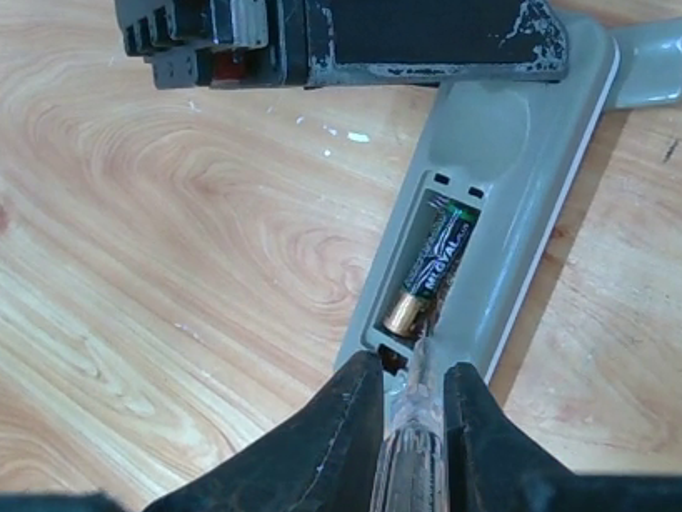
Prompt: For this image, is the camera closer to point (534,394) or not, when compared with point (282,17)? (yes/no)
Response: No.

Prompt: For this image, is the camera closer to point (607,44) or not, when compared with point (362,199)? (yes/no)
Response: Yes.

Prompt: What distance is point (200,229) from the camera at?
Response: About 28.9 cm from the camera.

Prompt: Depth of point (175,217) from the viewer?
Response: Roughly 29.7 cm from the viewpoint.

